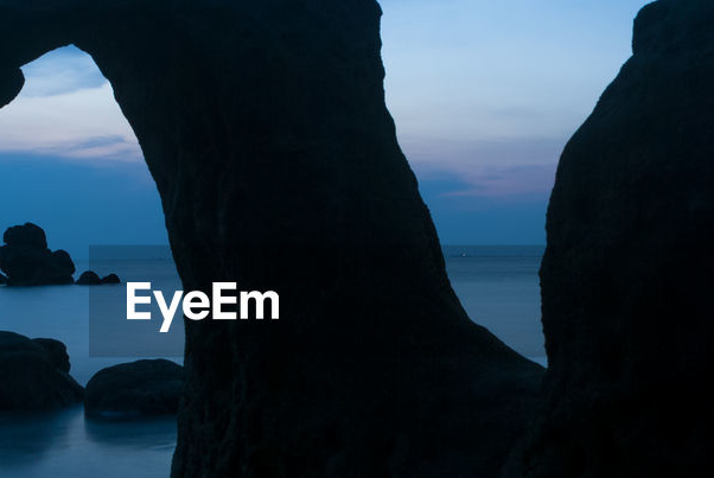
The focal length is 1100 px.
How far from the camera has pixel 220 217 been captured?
18.6ft

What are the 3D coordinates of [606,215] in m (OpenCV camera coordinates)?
(0.81, -0.07, 3.60)

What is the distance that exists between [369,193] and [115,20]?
5.12 ft

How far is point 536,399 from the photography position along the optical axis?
16.1ft

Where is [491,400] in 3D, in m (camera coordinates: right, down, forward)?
(0.61, 0.73, 4.97)

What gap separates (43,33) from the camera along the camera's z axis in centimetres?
567

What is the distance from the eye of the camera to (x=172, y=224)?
6234mm

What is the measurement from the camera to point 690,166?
3443 millimetres

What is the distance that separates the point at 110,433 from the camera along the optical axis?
1088cm

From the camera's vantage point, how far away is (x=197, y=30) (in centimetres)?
556

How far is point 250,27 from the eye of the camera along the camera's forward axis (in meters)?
5.56

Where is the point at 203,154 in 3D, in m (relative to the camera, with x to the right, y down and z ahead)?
(-0.82, -0.44, 5.83)

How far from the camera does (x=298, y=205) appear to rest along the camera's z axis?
5.44m
